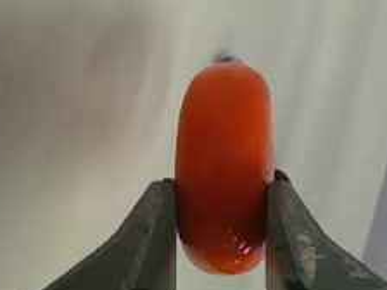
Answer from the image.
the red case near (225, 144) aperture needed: 2.0 cm
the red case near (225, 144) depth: 13.6 cm
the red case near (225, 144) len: 4.7 cm
